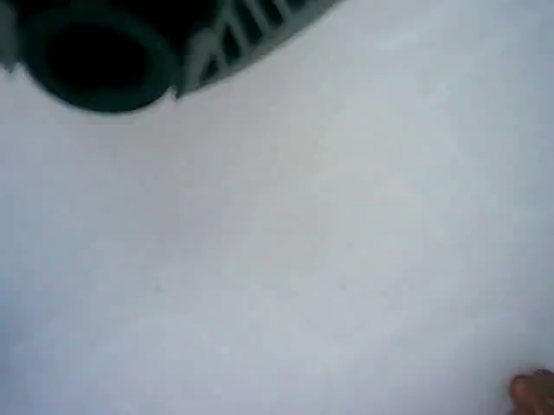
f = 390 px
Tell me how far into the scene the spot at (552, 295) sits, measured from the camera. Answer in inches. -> 7.7 in.
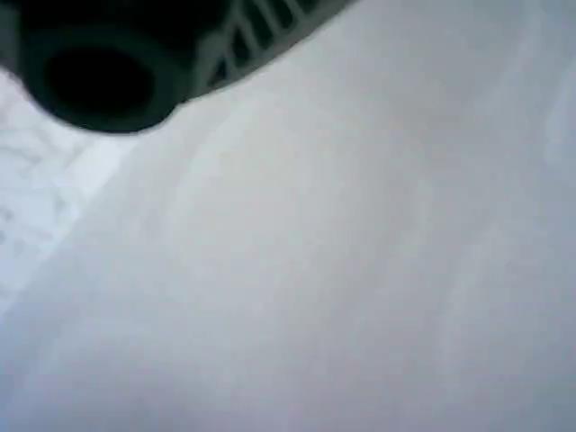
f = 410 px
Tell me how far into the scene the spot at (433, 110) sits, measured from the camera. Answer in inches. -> 8.1 in.
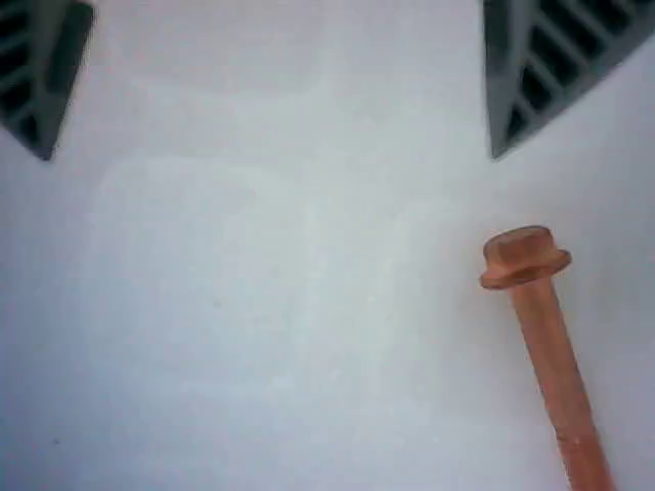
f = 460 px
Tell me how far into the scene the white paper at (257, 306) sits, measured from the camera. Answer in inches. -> 8.9 in.
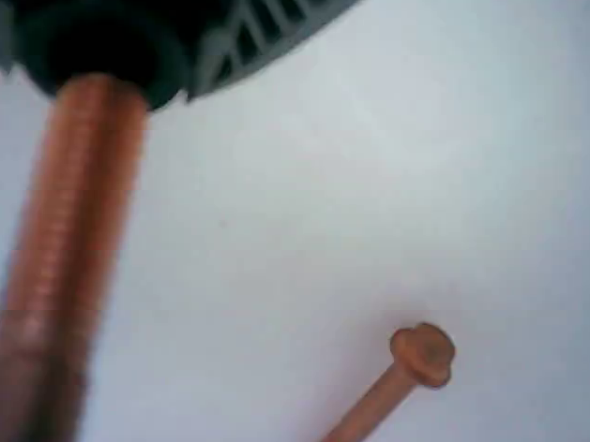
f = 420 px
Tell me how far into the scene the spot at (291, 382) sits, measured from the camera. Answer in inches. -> 8.1 in.
